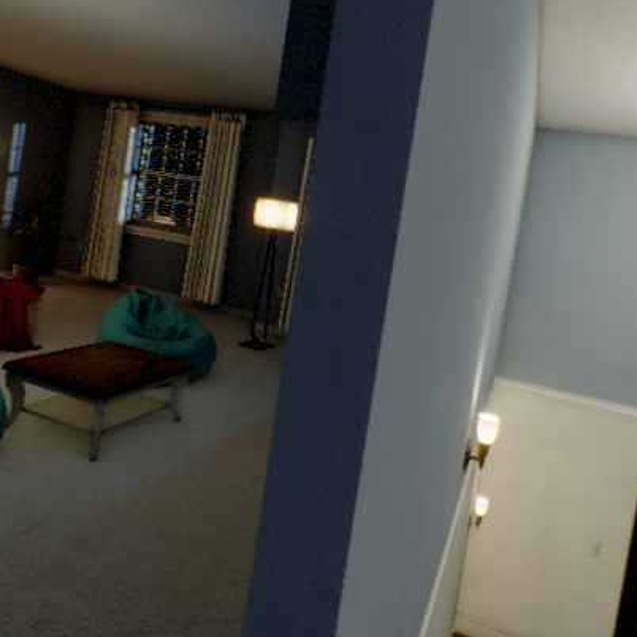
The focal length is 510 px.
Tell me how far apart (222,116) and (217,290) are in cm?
211

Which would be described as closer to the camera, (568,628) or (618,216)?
(618,216)

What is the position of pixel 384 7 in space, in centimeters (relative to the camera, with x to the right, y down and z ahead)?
(8, -36, 54)

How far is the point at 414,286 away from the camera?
2.31 ft

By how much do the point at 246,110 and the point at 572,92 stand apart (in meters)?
4.05

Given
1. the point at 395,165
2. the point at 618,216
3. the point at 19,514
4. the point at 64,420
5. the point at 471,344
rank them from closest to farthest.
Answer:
the point at 395,165, the point at 471,344, the point at 19,514, the point at 64,420, the point at 618,216

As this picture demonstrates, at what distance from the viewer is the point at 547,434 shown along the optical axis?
4.75 m

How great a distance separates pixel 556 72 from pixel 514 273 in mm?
2153

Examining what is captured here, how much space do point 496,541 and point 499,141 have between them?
4671 millimetres

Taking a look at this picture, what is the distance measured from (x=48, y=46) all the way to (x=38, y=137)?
2.29 metres

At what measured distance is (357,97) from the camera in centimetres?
57

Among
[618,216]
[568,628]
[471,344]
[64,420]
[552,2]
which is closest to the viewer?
[471,344]

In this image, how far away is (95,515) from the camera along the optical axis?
2.39 m

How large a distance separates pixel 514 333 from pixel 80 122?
6.28m

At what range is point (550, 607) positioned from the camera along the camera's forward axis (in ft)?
16.3

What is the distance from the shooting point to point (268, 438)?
3245 mm

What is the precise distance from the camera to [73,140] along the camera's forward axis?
719 centimetres

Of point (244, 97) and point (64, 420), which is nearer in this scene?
point (64, 420)

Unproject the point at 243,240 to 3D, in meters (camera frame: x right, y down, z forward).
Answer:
(-0.88, -1.00, 6.33)

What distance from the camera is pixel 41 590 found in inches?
77.8

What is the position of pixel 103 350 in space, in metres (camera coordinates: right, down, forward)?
(-1.27, 0.16, 3.36)

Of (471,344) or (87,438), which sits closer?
(471,344)

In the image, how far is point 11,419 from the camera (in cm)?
306
